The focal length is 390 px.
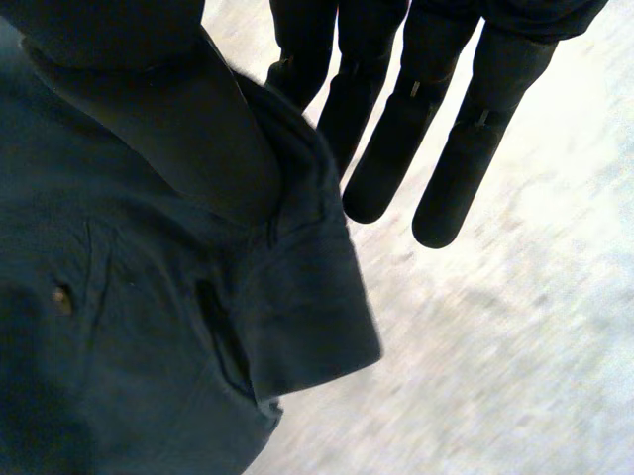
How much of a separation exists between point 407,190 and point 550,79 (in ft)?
1.011

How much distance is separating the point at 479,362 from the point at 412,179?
0.939 ft

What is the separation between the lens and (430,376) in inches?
20.12

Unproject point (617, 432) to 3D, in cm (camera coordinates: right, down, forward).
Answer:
(35.7, 23.4, 45.5)

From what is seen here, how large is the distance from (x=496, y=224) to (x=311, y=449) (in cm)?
40.6

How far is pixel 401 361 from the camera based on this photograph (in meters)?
0.523

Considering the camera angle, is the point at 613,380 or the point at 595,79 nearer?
the point at 613,380

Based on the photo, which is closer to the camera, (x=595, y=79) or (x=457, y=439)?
(x=457, y=439)

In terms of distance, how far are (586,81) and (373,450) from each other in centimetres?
65.2

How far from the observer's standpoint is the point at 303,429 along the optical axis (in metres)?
0.511

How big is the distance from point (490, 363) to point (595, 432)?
13.2cm

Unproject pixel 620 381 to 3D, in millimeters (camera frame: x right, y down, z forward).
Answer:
(376, 181, 474)

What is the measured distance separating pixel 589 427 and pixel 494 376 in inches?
4.49

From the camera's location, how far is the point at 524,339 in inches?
20.03

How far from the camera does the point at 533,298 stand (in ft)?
1.727

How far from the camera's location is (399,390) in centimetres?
51.1

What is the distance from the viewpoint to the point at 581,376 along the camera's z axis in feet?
1.584

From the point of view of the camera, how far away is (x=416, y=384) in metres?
0.510

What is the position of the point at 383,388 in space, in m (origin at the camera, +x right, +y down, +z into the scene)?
(0.093, 0.204, 0.514)

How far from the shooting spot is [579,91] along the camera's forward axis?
24.55 inches
